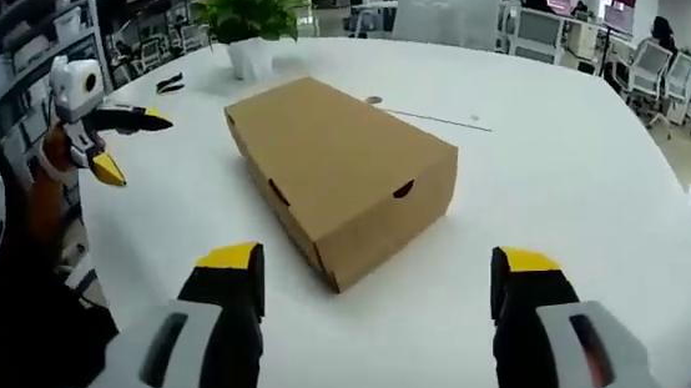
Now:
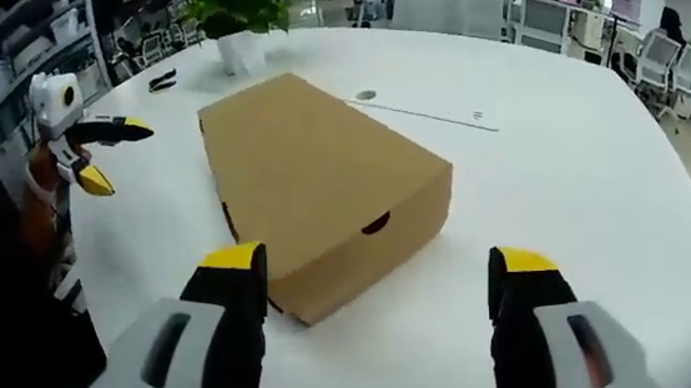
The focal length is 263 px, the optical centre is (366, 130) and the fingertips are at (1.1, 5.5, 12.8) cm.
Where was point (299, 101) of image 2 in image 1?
[321, 99]
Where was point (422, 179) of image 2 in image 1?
[433, 158]
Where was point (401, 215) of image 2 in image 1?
[418, 187]
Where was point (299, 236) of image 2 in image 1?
[337, 201]
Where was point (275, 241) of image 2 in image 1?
[316, 206]
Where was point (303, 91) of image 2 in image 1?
[324, 91]
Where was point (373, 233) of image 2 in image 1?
[400, 198]
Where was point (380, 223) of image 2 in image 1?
[405, 190]
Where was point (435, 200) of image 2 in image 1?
[443, 179]
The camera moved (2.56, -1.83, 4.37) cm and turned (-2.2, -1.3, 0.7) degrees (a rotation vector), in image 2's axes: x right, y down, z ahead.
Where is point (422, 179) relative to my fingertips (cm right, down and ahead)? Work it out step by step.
In image 1: (433, 158)
Lens distortion: small
Corrected for the turn = (433, 158) rotated by (2.2, 1.3, -0.7) degrees = (439, 147)
Disparity in y = 147 - 179 = -32 px
Pixels from centre = 147 - 130 = 17 px
Depth = (focal length * move down - pixels from centre * move ahead) / disparity = (263 * (-1.83) - 17 * 4.37) / (-32) = (-481.29 - 74.29) / (-32) = -555.58 / (-32) = 17.4 cm
Right of the camera = (x - centre x) * depth / focal length = (422 - 366) * 17.4 / 263 = 3.7 cm
Down from the camera = (y - centre y) * depth / focal length = (179 - 130) * 17.4 / 263 = 3.2 cm
Offset = (right, down, depth) - fingertips = (3.7, 3.2, 17.4) - (1.1, 5.5, 12.8) = (2.6, -2.3, 4.6) cm
If I closed now, would that point be between the fingertips? no
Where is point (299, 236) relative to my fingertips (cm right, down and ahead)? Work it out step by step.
In image 1: (337, 201)
Lens distortion: too large to triangulate
Depth by eye ≈ 14.4 cm
Right of the camera ≈ -4.0 cm
Down from the camera ≈ 6.3 cm
Offset = (right, down, depth) - fingertips = (-4.0, 6.3, 14.4) - (1.1, 5.5, 12.8) = (-5.1, 0.8, 1.6) cm
If I closed now, would that point be between the fingertips? no
